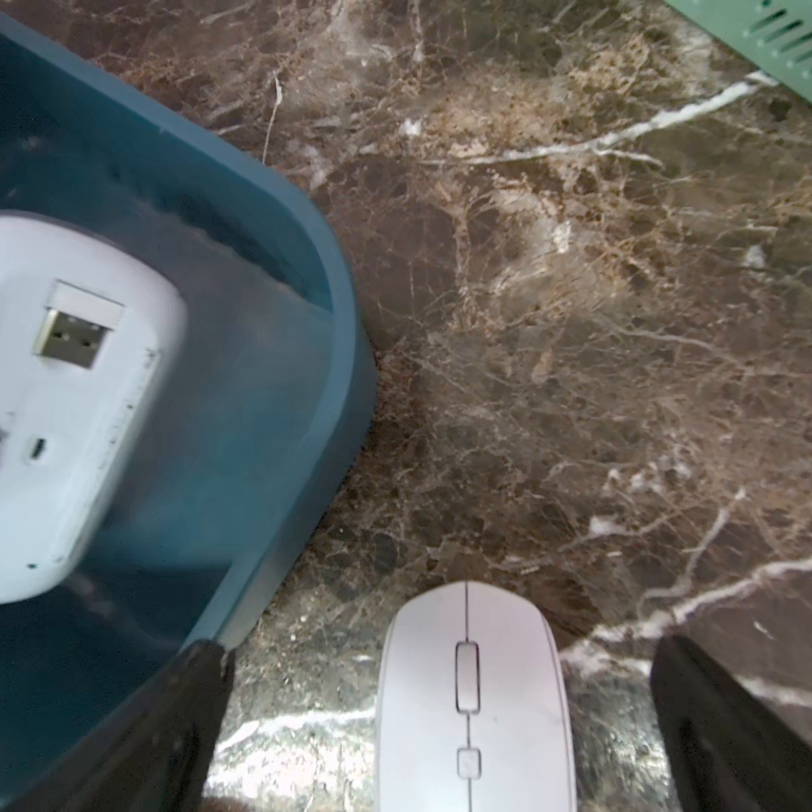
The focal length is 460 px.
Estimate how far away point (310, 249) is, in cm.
12.3
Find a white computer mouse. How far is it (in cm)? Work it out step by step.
Position in the image: (471, 712)
Opposite edges: (377, 696), (565, 696)
Apparent span = 565 - 377 = 188 px
Actual span: about 5.5 cm
Depth = focal length * actual span / apparent span = 460 * 5.5 / 188 = 13.5 cm
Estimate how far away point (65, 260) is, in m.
0.12
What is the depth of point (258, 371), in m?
0.18
